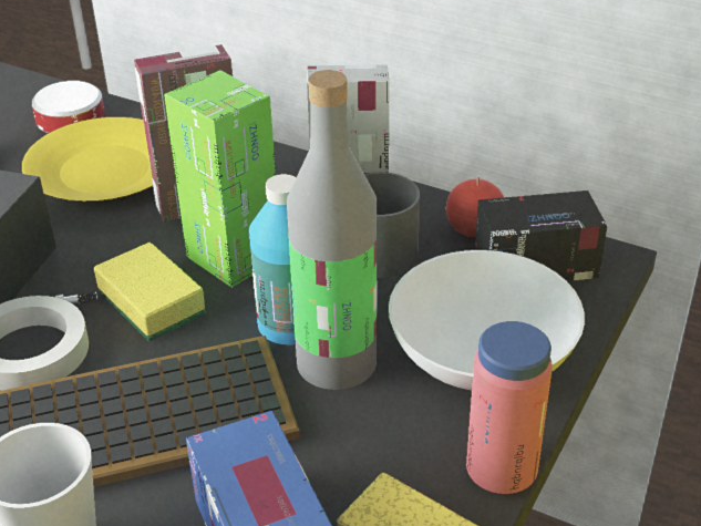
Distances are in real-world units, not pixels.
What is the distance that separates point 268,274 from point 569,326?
286 mm

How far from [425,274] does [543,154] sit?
54.2 cm

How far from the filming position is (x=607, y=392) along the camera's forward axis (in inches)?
67.49

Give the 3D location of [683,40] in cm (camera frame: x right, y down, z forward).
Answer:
(41.8, -28.0, 132.3)

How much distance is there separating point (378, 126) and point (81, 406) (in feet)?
1.341

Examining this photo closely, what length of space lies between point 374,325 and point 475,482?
17.3 cm

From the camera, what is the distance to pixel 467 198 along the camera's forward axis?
3.723ft

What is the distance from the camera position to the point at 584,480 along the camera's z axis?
1855 millimetres

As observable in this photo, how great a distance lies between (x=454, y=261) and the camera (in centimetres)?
105.8

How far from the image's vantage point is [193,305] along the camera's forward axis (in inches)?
41.70

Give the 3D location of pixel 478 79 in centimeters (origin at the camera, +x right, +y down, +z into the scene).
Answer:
(18.2, -26.0, 150.5)

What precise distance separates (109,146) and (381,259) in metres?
0.417

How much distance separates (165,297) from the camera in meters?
1.047

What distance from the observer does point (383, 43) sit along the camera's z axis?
5.091 ft

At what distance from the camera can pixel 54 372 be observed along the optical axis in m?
0.999

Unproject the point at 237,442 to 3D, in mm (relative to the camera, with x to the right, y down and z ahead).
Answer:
(-88, 140, 838)

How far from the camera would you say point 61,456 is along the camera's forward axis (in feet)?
2.719

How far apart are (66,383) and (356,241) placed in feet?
0.991
